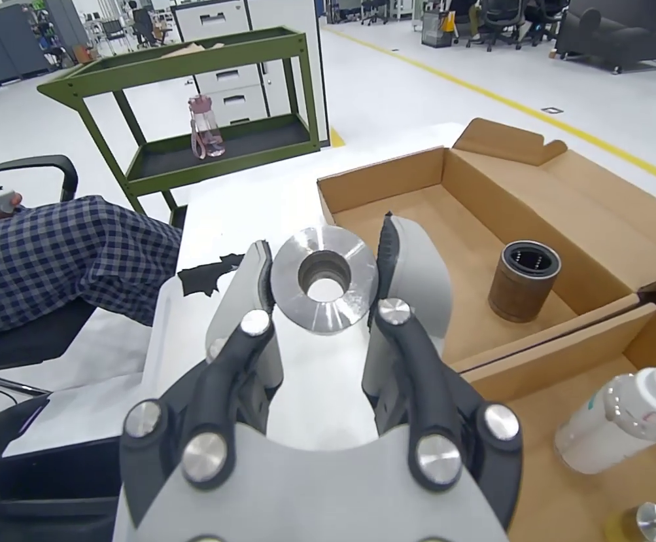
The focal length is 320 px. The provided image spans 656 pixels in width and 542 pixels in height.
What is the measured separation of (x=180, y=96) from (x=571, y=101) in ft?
11.98

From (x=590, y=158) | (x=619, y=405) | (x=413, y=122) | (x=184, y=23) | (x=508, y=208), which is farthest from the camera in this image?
(x=413, y=122)

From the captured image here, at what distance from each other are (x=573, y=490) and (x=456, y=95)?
2.87m

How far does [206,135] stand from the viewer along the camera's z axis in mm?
1136

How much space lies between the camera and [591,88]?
228.7 centimetres

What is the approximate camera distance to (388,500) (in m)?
0.06

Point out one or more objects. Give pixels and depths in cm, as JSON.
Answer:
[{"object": "dark cylindrical bushing", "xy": [521, 282], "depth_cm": 28.3}, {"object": "green cart", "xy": [189, 64], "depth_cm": 76.1}, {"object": "small white spray bottle", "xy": [627, 415], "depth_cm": 16.8}]

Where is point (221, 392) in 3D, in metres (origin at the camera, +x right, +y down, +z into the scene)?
(-0.024, 0.027, 0.073)

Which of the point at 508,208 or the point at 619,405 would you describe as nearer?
the point at 619,405

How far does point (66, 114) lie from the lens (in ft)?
10.09

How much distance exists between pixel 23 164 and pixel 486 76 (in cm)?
332.8

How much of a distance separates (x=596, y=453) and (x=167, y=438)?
262mm

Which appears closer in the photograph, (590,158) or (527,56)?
(590,158)

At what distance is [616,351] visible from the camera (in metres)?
0.27

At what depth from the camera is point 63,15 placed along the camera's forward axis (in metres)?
3.58

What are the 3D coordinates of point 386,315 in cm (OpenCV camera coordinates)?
(1.6, 1.3, 9.0)

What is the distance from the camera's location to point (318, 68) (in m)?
1.65

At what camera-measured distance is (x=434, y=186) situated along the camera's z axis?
19.78 inches
